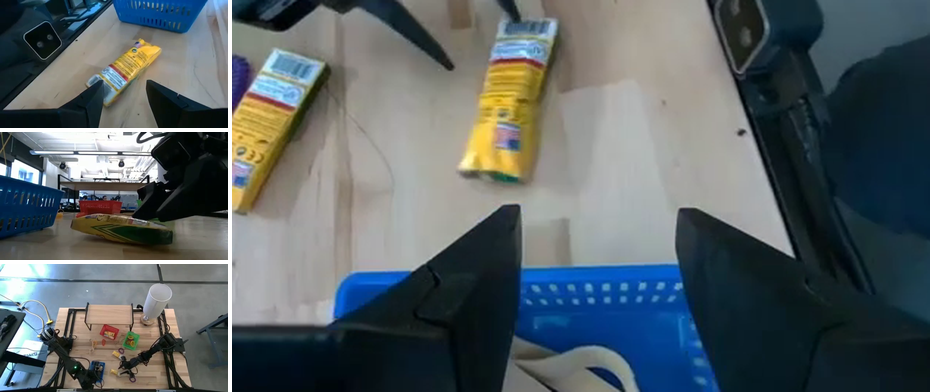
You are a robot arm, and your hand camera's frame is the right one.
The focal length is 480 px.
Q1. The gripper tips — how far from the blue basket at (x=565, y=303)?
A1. 11.5 cm

